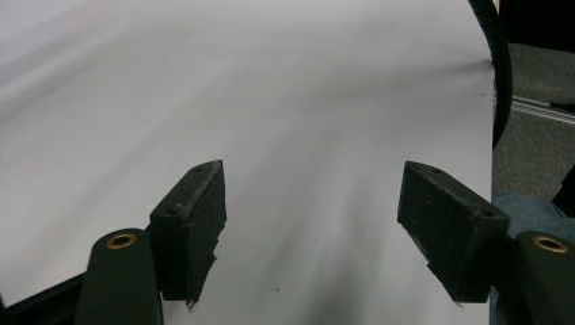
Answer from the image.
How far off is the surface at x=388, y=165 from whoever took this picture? About 168mm.
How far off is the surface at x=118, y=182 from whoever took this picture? About 165mm.
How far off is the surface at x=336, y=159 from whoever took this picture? About 172mm.
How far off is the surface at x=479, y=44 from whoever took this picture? About 244mm.
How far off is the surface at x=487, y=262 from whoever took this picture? About 69mm.
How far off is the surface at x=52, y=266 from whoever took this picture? About 136mm.
